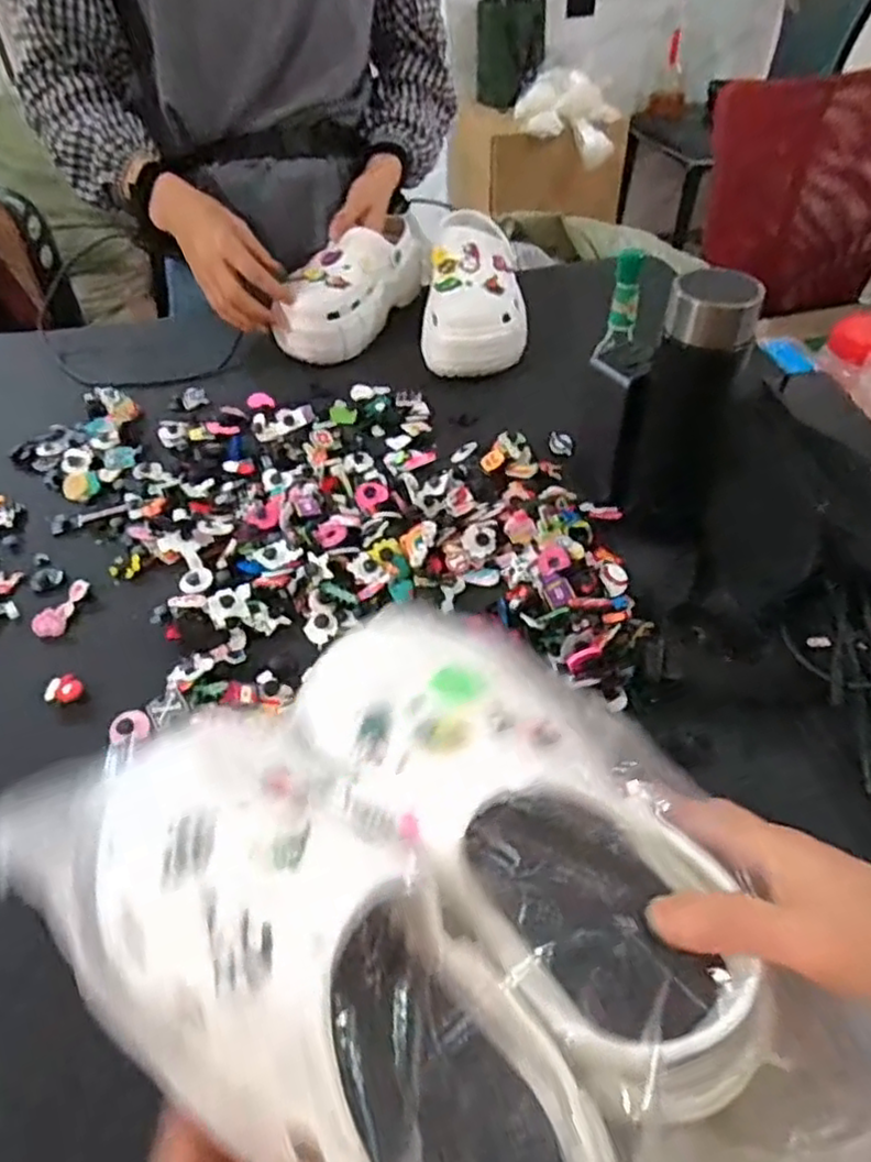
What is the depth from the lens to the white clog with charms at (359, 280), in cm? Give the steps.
Edge pixels: (282, 351), (426, 237)
True size parallel to the image plane: about 21.8 cm
Apparent size = sqrt((426 - 282)^2 + (351 - 237)^2) = 184 px
Focal length: about 740 px
Distance from the camera = focal length * true size / apparent size = 740 * 21.8 / 184 = 87.7 cm
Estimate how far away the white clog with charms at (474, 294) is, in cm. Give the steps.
Edge pixels: (481, 212), (460, 379)
True size parallel to the image plane: about 19.3 cm
Apparent size = sqrt((481 - 460)^2 + (379 - 212)^2) = 168 px
Distance from the camera = focal length * true size / apparent size = 740 * 19.3 / 168 = 85.0 cm
